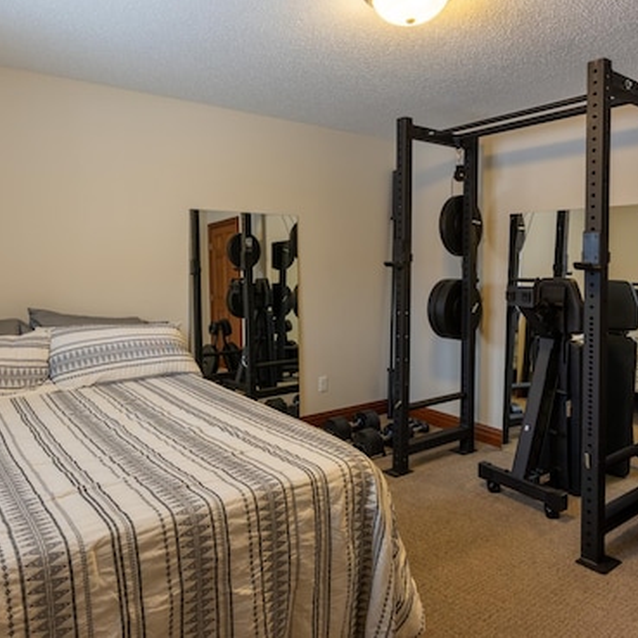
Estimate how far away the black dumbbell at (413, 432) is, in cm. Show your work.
Opposite edges: (382, 440), (428, 424)
Actual size ≈ 35.4 cm
Apparent size = √((428 - 382)² + (440 - 424)²) = 49 px
Focal length ≈ 530 px
Depth = focal length × actual size / apparent size = 530 × 35.4 / 49 = 382.9 cm
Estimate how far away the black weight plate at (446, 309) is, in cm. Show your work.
Opposite edges: (445, 278), (444, 338)
Actual size ≈ 39.5 cm
Apparent size = √((445 - 444)² + (338 - 278)²) = 60 px
Depth = focal length × actual size / apparent size = 530 × 39.5 / 60 = 348.9 cm
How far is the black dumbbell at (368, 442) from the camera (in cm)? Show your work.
Opposite edges: (352, 443), (385, 443)
Actual size ≈ 21.7 cm
Apparent size = 385 - 352 = 33 px
Depth = focal length × actual size / apparent size = 530 × 21.7 / 33 = 348.5 cm
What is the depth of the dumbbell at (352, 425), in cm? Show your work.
Opposite edges: (324, 429), (380, 419)
Actual size ≈ 40.7 cm
Apparent size = √((380 - 324)² + (429 - 419)²) = 57 px
Depth = focal length × actual size / apparent size = 530 × 40.7 / 57 = 378.4 cm
